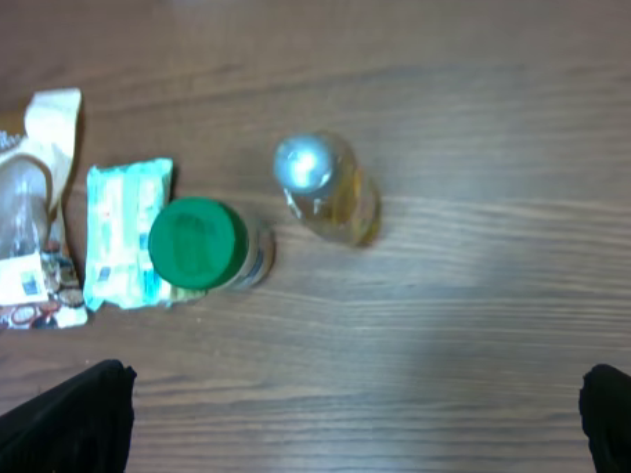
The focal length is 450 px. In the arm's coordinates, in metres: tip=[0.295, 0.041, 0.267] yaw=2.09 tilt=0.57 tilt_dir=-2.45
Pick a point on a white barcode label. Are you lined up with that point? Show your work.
White barcode label: at (14, 274)
Spot straight below the gripper: (408, 309)
Gap right in the image ≈ -0.333 m
Gap up in the image ≈ 0.027 m
Image right, in the arm's axes = (cos(yaw), sin(yaw)) = (cos(2.09), sin(2.09)) = (-0.496, 0.868)
Image up, in the arm's axes = (-sin(yaw), cos(yaw)) = (-0.868, -0.496)
Move = gap right × image right + gap up × image up = -0.333 × (-0.496, 0.868) + 0.027 × (-0.868, -0.496) = (0.142, -0.302) m
Goal = tip + move = (0.295, 0.041) + (0.142, -0.302) = (0.437, -0.261) m
Distance to move = √(0.142² + (-0.302)²) = 0.334 m
Lined up (within 0.02 m)? 0.334 ≥ 0.02, so no
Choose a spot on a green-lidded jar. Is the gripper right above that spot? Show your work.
Green-lidded jar: at (211, 245)
Spot straight below the gripper: (408, 309)
Gap right in the image ≈ -0.133 m
Gap up in the image ≈ 0.046 m
Image right, in the arm's axes = (cos(yaw), sin(yaw)) = (cos(2.09), sin(2.09)) = (-0.496, 0.868)
Image up, in the arm's axes = (-sin(yaw), cos(yaw)) = (-0.868, -0.496)
Move = gap right × image right + gap up × image up = -0.133 × (-0.496, 0.868) + 0.046 × (-0.868, -0.496) = (0.026, -0.138) m
Goal = tip + move = (0.295, 0.041) + (0.026, -0.138) = (0.321, -0.097) m
Distance to move = √(0.026² + (-0.138)²) = 0.140 m
Lined up (within 0.02 m)? 0.140 ≥ 0.02, so no
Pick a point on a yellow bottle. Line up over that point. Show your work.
Yellow bottle: at (331, 191)
Spot straight below the gripper: (408, 309)
Gap right in the image ≈ -0.037 m
Gap up in the image ≈ 0.071 m
Image right, in the arm's axes = (cos(yaw), sin(yaw)) = (cos(2.09), sin(2.09)) = (-0.496, 0.868)
Image up, in the arm's axes = (-sin(yaw), cos(yaw)) = (-0.868, -0.496)
Move = gap right × image right + gap up × image up = -0.037 × (-0.496, 0.868) + 0.071 × (-0.868, -0.496) = (-0.043, -0.067) m
Goal = tip + move = (0.295, 0.041) + (-0.043, -0.067) = (0.252, -0.026) m
Distance to move = √((-0.043)² + (-0.067)²) = 0.080 m
Lined up already (within 0.02 m)? 0.080 ≥ 0.02, so no
